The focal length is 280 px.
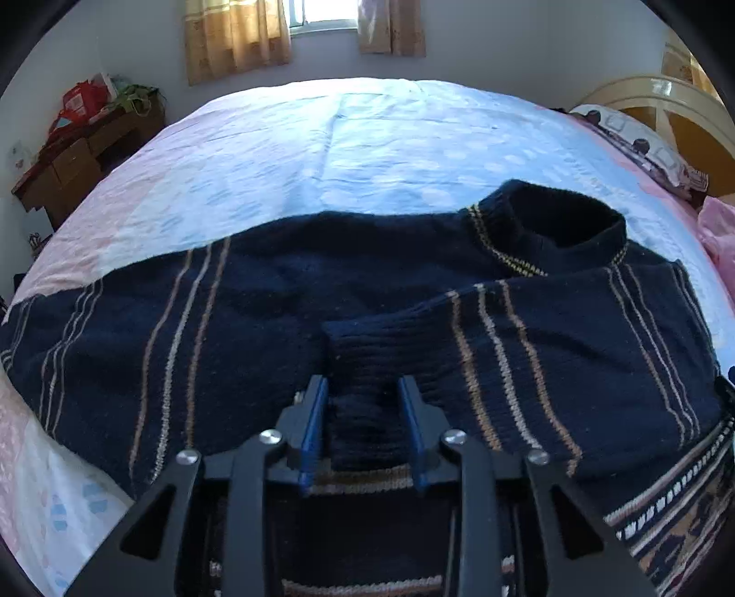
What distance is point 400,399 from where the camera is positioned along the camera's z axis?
10.1 cm

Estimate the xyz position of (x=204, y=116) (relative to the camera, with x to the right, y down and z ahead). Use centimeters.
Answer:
(-39.0, -47.6, 48.6)

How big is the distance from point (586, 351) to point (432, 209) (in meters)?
0.156

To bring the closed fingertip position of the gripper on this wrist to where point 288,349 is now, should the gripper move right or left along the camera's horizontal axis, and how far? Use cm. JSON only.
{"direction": "left", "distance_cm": 3.4}

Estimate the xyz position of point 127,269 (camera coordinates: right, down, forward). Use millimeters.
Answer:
(-190, -33, 167)

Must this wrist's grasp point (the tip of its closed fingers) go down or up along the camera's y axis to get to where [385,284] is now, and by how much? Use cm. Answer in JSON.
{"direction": "up", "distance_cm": 4.9}

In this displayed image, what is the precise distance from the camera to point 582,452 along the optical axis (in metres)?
0.082

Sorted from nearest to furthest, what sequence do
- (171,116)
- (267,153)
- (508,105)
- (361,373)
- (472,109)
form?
(361,373) < (267,153) < (472,109) < (508,105) < (171,116)

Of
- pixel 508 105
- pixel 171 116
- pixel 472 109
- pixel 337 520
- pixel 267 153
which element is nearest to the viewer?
pixel 337 520

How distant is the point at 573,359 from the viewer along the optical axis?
0.111m

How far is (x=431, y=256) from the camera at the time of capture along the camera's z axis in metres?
0.163

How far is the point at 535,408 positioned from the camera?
0.101 m

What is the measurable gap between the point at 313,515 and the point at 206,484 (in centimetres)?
4.8

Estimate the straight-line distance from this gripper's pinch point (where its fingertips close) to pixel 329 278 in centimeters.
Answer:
5.9

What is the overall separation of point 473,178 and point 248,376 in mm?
265

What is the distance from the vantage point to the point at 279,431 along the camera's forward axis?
0.076 meters

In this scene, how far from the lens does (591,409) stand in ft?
0.309

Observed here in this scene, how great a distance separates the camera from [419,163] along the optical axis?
0.860 ft

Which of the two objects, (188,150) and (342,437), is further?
(188,150)

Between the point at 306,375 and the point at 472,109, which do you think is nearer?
the point at 306,375

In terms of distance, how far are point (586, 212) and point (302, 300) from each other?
21.8cm

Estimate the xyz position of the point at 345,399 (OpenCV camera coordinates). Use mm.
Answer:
(-7, 37, 111)

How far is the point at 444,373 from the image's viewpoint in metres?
0.118

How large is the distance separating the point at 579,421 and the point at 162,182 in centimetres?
45.6

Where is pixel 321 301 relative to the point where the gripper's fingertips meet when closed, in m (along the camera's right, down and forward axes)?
(-0.021, -0.039, 0.013)

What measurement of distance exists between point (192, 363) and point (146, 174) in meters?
0.378

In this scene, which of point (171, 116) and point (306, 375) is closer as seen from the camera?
point (306, 375)
